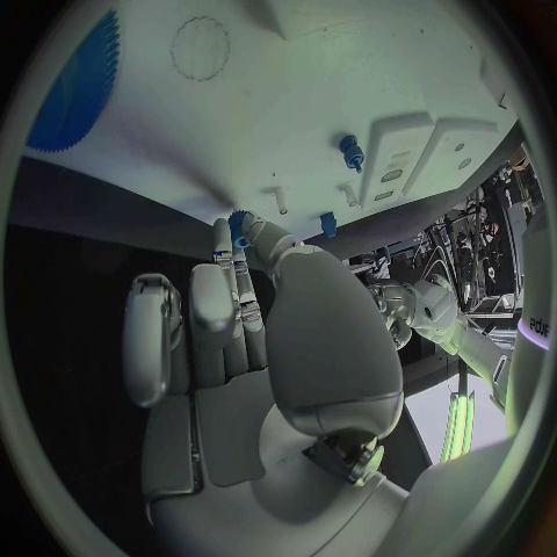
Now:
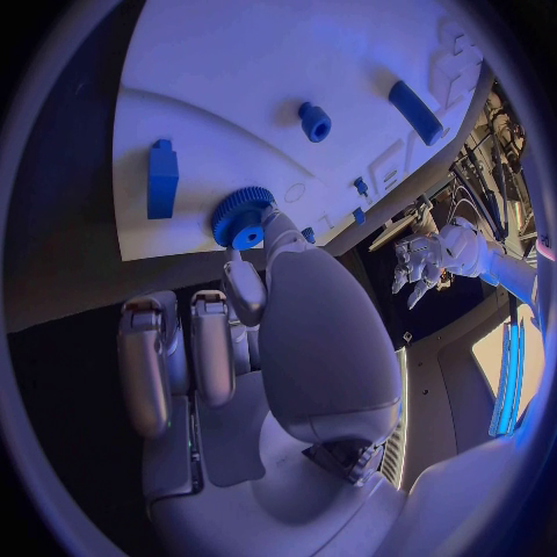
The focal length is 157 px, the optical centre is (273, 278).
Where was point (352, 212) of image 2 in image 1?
[320, 216]
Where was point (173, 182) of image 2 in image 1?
moved
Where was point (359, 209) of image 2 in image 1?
[330, 214]
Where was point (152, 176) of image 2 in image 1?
moved
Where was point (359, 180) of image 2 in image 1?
[351, 141]
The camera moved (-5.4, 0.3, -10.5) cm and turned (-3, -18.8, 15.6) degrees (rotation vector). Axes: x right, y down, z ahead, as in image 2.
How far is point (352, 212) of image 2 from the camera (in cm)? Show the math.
In image 1: (320, 216)
Lens distortion: too large to triangulate
Estimated depth ≈ 27.2 cm
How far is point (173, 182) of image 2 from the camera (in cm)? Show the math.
In image 1: it moved, so can't triangulate
Estimated depth ≈ 5.2 cm
